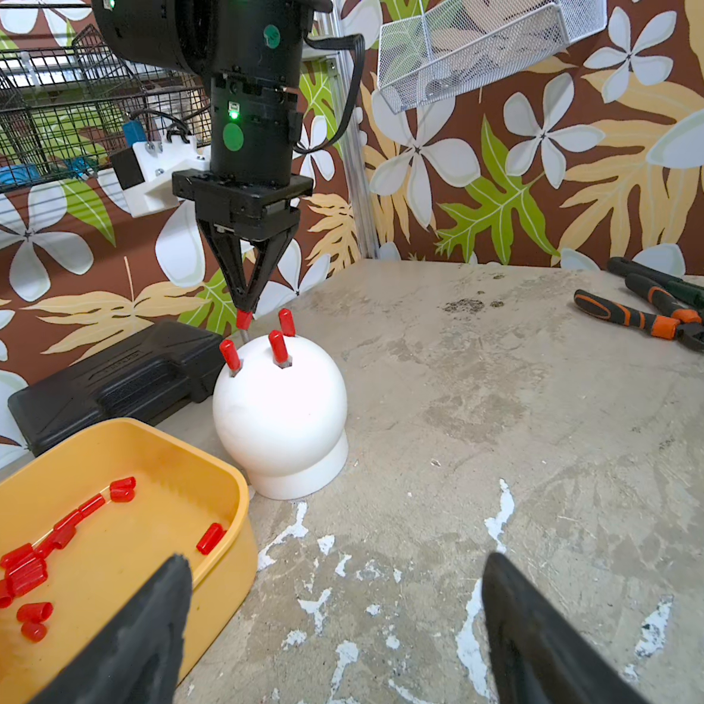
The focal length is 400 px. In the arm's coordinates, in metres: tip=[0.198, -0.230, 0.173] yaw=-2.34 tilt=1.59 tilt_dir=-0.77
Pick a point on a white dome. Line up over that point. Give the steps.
White dome: pixel (279, 421)
Going straight down, the gripper lands: below the image
Gap right in the image ~ -0.062 m
Gap up in the image ~ 0.188 m
Image right, in the arm's axes = (cos(yaw), sin(yaw)) = (cos(-2.34), sin(-2.34)) = (-0.696, -0.718)
Image up, in the arm's axes = (-sin(yaw), cos(yaw)) = (0.718, -0.696)
Move = gap right * image right + gap up * image up = -0.062 * (-0.696, -0.718) + 0.188 * (0.718, -0.696) = (0.178, -0.086) m
Goal = tip + move = (0.198, -0.230) + (0.178, -0.086) = (0.376, -0.316) m
Length of the move = sqrt(0.178**2 + (-0.086)**2) = 0.198 m
Lined up already (within 0.02 m)? 0.198 >= 0.02, so no
